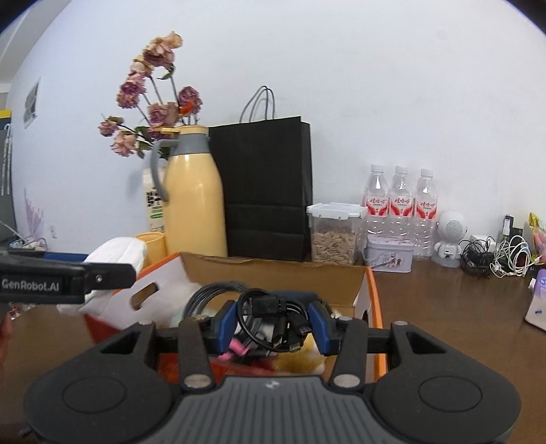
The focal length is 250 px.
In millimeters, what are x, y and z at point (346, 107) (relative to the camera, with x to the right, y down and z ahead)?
(183, -351, 556)

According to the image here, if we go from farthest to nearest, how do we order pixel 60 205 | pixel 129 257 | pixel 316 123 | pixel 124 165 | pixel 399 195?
pixel 60 205 > pixel 124 165 > pixel 316 123 > pixel 399 195 > pixel 129 257

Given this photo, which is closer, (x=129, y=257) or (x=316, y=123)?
(x=129, y=257)

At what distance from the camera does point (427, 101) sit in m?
0.478

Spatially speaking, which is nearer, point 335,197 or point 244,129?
point 244,129

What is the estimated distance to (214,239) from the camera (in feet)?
1.760

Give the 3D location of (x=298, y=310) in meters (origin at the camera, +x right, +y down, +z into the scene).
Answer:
(0.015, 0.039, 0.151)

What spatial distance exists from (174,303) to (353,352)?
0.302 m

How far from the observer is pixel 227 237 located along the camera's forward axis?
0.639 m

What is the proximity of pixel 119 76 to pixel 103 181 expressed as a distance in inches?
18.46

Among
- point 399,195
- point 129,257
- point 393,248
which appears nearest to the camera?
point 129,257

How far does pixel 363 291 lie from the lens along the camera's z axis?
337 millimetres

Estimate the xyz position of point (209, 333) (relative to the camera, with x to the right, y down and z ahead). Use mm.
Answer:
(-26, 35, 95)

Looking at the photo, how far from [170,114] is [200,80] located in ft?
0.820

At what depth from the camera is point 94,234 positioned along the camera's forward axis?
101.6cm

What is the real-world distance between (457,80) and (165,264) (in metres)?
0.810

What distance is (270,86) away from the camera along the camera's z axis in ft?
1.956

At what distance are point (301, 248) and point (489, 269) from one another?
1.582 feet

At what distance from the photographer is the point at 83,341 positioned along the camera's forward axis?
10.91 inches

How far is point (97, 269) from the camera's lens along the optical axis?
0.127 metres

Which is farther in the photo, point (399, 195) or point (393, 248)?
point (399, 195)

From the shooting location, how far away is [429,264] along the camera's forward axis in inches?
21.27

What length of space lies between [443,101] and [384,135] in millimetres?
204
